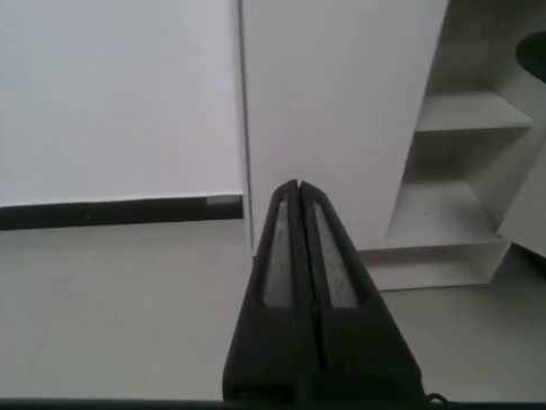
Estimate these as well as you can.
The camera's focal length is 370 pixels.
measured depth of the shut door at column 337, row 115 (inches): 18
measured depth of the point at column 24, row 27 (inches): 23
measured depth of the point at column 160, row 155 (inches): 28
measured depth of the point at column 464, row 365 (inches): 24
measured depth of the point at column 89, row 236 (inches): 30
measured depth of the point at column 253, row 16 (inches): 15
